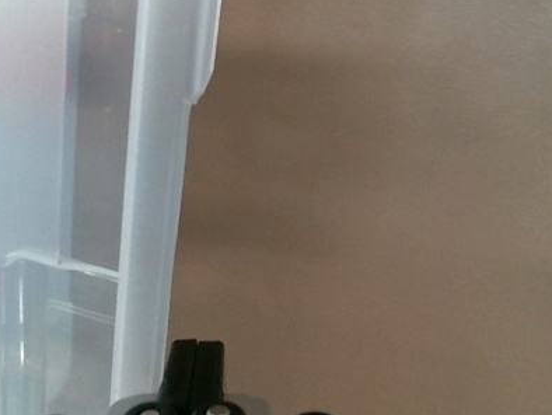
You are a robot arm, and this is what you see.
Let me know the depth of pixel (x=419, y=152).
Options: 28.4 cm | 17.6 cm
28.4 cm
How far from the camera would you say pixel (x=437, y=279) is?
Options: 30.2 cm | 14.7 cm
30.2 cm
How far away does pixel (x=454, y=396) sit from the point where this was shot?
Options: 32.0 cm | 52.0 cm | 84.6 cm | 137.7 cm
32.0 cm
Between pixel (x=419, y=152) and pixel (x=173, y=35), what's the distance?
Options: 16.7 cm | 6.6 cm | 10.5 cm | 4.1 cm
16.7 cm
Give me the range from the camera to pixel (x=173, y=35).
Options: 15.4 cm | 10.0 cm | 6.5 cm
15.4 cm
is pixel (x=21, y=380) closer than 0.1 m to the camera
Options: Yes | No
No
